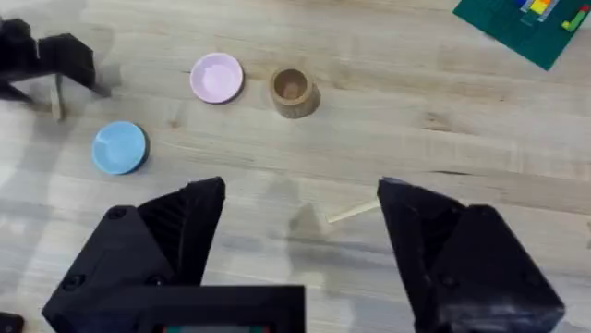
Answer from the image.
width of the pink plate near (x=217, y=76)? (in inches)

Something like 3.2 in.

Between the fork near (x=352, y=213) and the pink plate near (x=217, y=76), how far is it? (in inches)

I get 11.1 in.

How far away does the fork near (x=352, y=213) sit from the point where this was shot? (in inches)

I'd say 18.2 in.

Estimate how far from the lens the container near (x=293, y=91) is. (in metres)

Around 0.477 m.

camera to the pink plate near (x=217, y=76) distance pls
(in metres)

I'd estimate 0.507 m.

